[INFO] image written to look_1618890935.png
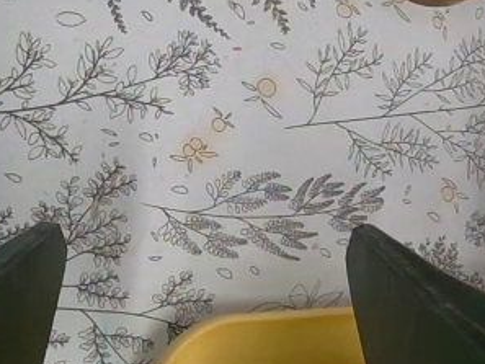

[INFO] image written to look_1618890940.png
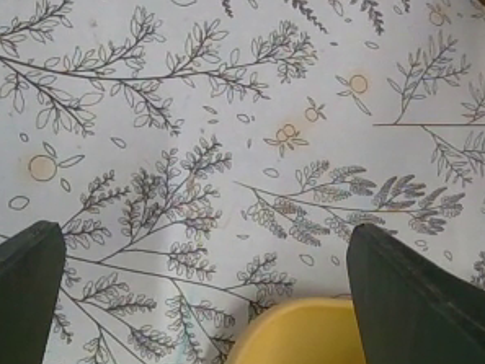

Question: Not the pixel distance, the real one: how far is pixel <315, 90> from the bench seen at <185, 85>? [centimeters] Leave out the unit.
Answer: 5.6

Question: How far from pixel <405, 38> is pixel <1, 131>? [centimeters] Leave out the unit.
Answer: 17.5

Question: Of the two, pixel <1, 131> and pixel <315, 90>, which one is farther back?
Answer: pixel <315, 90>

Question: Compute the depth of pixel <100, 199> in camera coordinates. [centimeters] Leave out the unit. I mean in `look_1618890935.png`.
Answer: 22.5

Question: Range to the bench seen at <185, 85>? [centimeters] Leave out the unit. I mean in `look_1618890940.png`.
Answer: 23.3

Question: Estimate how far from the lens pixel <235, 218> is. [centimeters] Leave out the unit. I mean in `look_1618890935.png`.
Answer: 25.0

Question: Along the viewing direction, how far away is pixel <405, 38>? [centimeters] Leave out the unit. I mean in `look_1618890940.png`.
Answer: 28.0

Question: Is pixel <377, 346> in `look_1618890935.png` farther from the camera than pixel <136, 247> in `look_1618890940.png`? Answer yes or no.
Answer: no

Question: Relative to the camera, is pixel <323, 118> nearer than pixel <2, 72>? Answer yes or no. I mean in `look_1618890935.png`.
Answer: no

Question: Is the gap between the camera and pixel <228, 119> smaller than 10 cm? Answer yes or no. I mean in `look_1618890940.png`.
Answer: no

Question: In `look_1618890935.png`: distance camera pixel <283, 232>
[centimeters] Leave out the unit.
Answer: 25.9

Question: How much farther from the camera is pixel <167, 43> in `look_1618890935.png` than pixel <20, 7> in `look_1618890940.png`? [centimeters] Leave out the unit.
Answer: 3.2

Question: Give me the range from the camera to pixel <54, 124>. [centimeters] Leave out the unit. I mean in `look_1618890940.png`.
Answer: 21.1

